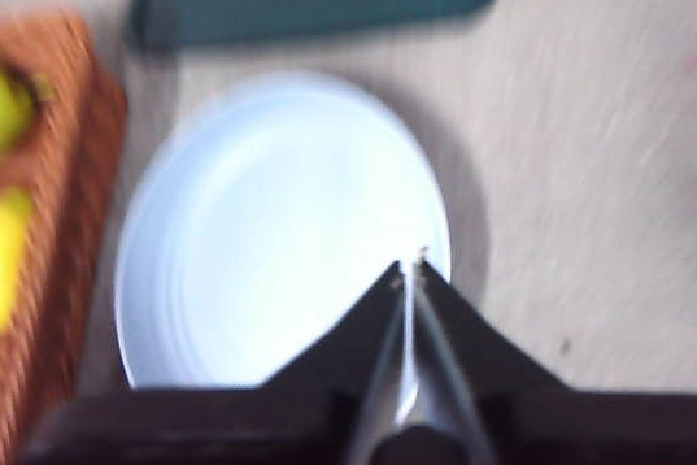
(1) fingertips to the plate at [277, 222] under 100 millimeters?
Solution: No.
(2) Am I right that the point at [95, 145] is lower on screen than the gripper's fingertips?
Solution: No.
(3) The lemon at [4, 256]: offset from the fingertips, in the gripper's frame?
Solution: Left by 240 millimeters / down by 105 millimeters / forward by 199 millimeters.
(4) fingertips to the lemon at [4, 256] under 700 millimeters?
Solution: Yes.
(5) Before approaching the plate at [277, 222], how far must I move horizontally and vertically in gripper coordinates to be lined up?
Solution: Left by 74 millimeters / down by 75 millimeters.
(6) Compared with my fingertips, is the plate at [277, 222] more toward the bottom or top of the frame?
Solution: Top.
